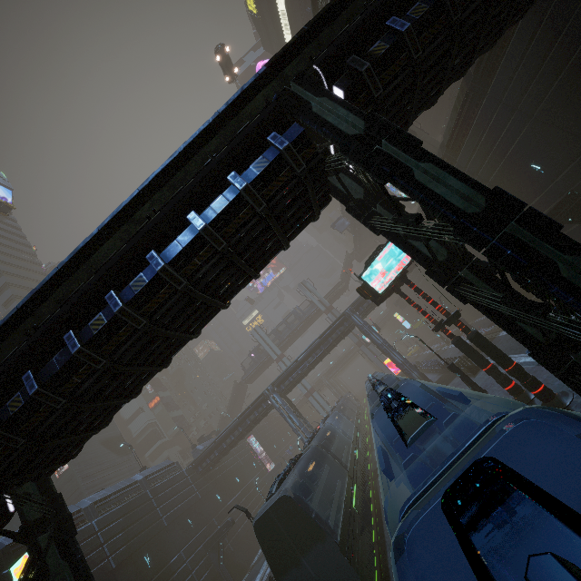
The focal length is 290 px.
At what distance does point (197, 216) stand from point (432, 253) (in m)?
5.79

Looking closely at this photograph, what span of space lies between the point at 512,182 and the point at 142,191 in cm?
2387

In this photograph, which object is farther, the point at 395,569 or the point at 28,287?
the point at 28,287

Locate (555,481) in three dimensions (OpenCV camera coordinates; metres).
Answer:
(2.46, 1.78, 2.71)

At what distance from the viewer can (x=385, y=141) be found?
6.21m

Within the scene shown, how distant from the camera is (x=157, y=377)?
3000 inches

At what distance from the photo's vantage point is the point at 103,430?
43219 millimetres

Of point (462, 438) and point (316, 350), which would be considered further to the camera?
point (316, 350)

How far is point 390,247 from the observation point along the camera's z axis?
13789 mm

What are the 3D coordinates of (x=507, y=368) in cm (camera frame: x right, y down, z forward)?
(907, 325, 1217)

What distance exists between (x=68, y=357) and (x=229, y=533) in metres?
35.1

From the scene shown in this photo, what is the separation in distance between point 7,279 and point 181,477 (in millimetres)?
43467

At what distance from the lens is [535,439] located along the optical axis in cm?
282

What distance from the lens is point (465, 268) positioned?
7.64 m

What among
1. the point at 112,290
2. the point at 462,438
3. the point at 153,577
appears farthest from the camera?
the point at 153,577

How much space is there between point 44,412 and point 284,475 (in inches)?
443

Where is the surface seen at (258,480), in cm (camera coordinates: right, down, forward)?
(-482, 2844, 4344)

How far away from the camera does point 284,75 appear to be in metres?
7.09

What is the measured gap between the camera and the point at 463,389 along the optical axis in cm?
2177

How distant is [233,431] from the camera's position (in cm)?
3509

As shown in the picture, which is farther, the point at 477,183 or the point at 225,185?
the point at 225,185

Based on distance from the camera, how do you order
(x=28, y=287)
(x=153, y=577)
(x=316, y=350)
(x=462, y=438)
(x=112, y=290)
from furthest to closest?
(x=28, y=287) > (x=316, y=350) > (x=153, y=577) > (x=112, y=290) > (x=462, y=438)

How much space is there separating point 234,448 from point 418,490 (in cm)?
4834
